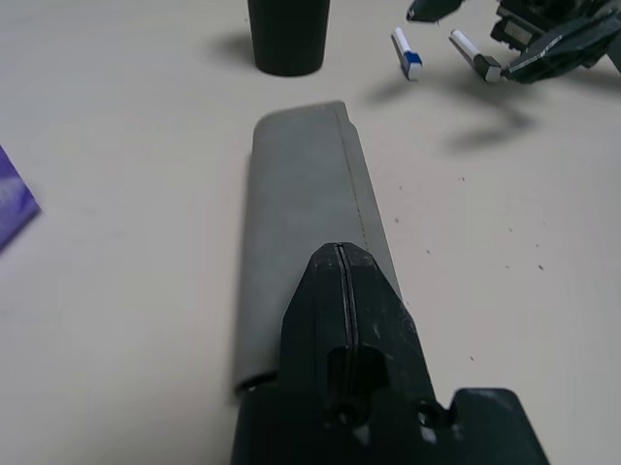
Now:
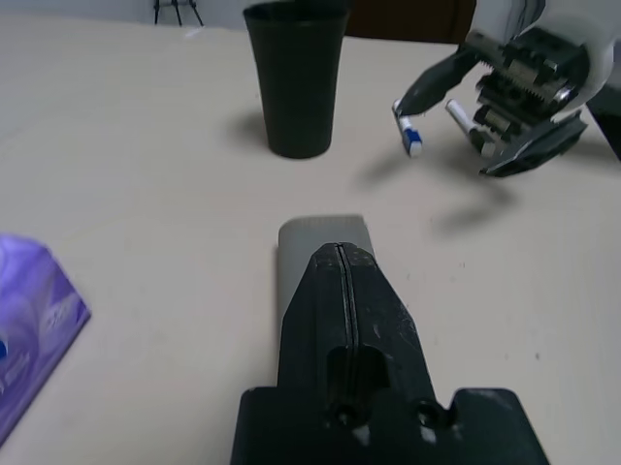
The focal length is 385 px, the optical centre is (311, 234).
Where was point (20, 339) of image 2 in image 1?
out of view
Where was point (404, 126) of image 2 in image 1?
[403, 49]
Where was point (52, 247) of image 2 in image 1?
[1, 147]
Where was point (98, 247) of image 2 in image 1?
[55, 149]
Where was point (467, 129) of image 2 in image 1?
[471, 56]
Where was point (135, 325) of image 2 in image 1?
[92, 224]
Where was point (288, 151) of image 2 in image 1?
[276, 69]
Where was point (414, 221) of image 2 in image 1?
[415, 137]
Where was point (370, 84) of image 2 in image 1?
[369, 15]
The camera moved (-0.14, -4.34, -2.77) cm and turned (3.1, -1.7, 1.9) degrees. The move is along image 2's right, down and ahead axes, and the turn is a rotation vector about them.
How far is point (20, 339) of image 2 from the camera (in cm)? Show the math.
Match in image 1: out of view, so can't triangulate
Depth by eye ≈ 17.3 cm
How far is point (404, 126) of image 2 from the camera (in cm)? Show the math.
Match in image 1: (403, 49)
Lens distortion: small
Without the rotation = (403, 49) rotated by (-3.1, 1.7, -1.9) degrees = (407, 70)
Parallax in y = 70 - 126 = -56 px
Pixels from centre = 70 - 234 = -164 px
Depth = (focal length · move down - pixels from centre · move ahead) / parallax = (385 · (-4.34) - (-164) · (-2.77)) / (-56) = (-1670.9 - 454.28) / (-56) = -2125.18 / (-56) = 37.9 cm
